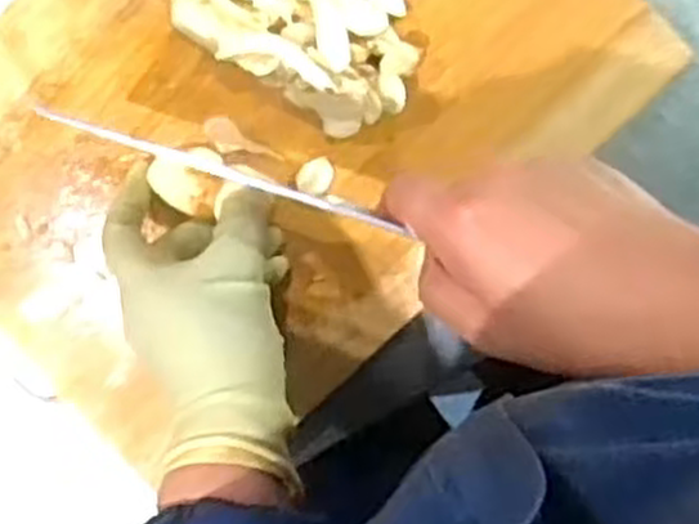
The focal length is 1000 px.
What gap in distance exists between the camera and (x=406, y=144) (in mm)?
544

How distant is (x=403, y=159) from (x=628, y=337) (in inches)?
8.37

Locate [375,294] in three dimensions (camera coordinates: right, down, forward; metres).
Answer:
(0.013, 0.017, 0.556)

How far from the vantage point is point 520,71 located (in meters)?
0.53

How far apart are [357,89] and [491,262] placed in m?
0.16

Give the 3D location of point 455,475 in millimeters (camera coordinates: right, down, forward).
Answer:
(27, 55, 271)

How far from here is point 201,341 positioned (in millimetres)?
459

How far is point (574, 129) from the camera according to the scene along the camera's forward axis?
0.54 metres

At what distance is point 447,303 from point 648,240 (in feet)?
0.26

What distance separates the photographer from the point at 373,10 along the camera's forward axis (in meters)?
0.52

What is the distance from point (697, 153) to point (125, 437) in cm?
35.0

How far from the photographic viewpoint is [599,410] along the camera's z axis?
0.942ft

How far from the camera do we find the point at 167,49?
53.7 centimetres

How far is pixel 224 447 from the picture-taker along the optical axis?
431 millimetres

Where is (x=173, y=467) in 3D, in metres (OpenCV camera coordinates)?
(-0.078, 0.090, 0.439)

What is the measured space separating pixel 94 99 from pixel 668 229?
0.32 m

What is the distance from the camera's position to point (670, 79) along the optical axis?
1.773ft

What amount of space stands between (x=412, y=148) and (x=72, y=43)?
0.643ft
